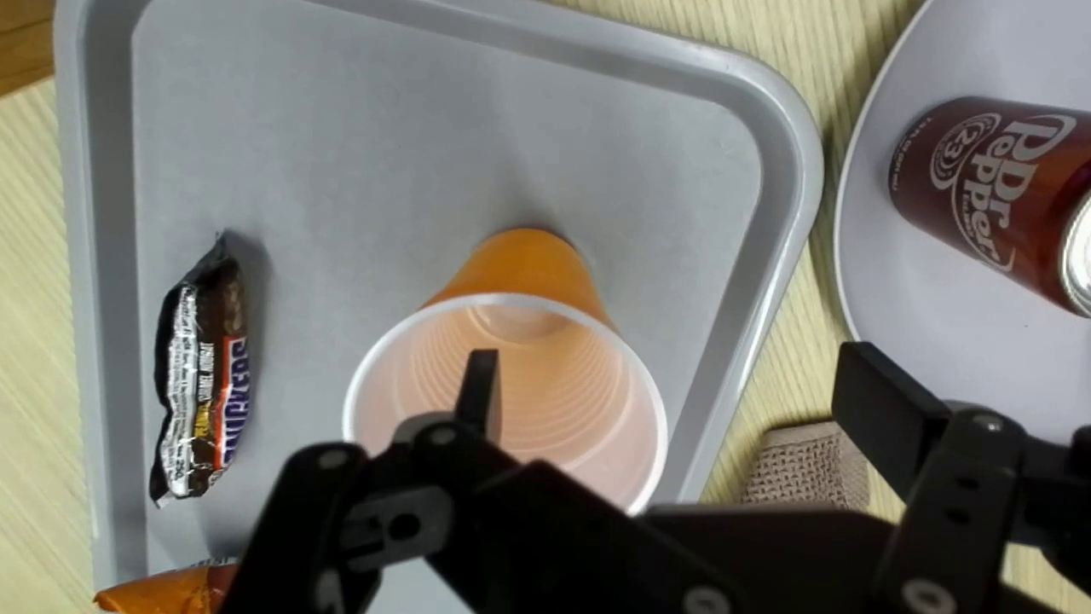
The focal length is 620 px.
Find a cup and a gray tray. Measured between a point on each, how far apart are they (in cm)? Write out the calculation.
Cup: at (603, 390), depth ≈ 23.5 cm
Gray tray: at (369, 130), depth ≈ 26.1 cm
Gap across the image ≈ 14.3 cm
Depth gap = 26.1 - 23.5 = 2.6 cm
Distance = √(gap across the image² + depth gap²) = √(14.3² + 2.6²) = 14.5 cm
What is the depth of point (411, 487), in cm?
10.4
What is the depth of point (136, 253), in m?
0.282
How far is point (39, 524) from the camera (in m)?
0.349
